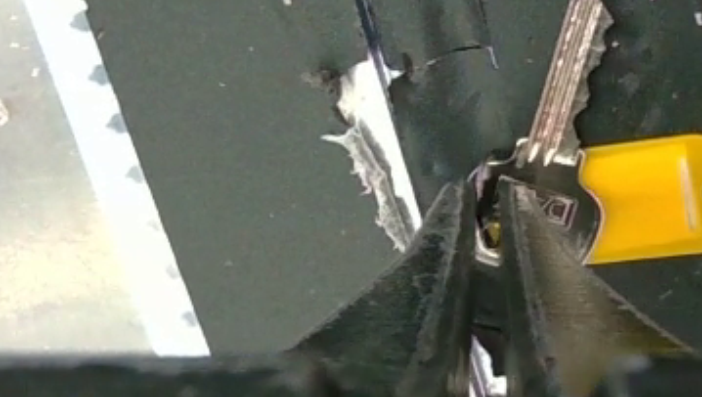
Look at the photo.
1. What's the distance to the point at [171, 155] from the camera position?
17.3 cm.
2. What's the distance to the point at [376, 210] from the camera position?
It's roughly 16.2 cm from the lens.
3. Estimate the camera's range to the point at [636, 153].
14.3 cm from the camera.
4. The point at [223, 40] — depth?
It's roughly 16.2 cm from the lens.
